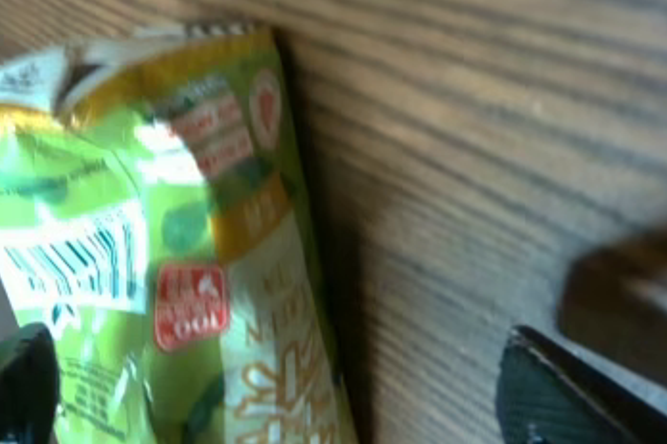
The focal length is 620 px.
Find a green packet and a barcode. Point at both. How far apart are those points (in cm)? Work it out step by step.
Green packet: pixel (123, 144), depth ≈ 9.9 cm
Barcode: pixel (73, 261), depth ≈ 10.9 cm
Gap in the image plane ≈ 2.4 cm
Depth gap = 10.9 − 9.9 = 1.0 cm
Total distance = √(gap in the image plane² + depth gap²) = √(2.4² + 1.0²) = 2.6 cm
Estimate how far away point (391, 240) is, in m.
0.121
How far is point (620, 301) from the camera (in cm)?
9.2
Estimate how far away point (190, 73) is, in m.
0.104
